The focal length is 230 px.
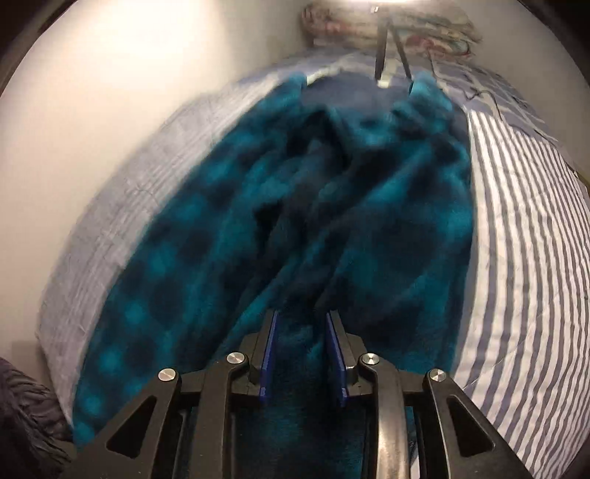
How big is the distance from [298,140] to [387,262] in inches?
5.69

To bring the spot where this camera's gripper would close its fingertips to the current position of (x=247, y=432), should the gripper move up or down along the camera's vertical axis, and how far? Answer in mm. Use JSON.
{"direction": "down", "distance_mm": 66}

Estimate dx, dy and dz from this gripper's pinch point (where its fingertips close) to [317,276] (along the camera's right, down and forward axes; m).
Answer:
(0.011, -0.024, 0.008)

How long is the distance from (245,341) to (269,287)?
0.052m

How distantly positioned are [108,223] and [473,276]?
18.03 inches

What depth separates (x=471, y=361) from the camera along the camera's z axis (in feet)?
0.362

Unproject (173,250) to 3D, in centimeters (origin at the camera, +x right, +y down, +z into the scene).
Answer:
(-10.5, -0.4, 17.2)

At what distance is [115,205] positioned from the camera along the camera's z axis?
0.282 metres

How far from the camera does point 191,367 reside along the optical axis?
0.129m

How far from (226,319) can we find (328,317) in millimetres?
72

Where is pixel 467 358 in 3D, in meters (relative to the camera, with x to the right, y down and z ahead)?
(0.120, 0.073, 0.113)

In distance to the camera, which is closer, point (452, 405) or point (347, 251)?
point (452, 405)

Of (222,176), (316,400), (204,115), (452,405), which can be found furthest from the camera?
(204,115)

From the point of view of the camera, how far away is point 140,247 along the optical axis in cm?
18.3

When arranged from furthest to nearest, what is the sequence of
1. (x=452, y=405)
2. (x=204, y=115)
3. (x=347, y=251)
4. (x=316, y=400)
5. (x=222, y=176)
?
1. (x=204, y=115)
2. (x=222, y=176)
3. (x=347, y=251)
4. (x=316, y=400)
5. (x=452, y=405)

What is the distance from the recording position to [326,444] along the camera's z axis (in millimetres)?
91

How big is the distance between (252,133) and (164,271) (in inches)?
6.70

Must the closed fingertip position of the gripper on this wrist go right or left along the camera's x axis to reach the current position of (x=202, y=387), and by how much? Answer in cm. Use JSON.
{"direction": "left", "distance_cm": 3.2}

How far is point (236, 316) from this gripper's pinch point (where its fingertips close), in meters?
0.042

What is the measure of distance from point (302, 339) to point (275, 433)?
59 millimetres

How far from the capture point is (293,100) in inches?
9.30

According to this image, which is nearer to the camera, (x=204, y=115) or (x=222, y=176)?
(x=222, y=176)

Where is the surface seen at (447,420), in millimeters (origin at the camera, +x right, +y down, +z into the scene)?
(45, 50, 42)

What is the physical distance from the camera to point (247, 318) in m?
0.132

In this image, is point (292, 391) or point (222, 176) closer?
point (292, 391)

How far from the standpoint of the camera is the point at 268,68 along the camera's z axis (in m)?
0.547

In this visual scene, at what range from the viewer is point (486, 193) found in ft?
0.577
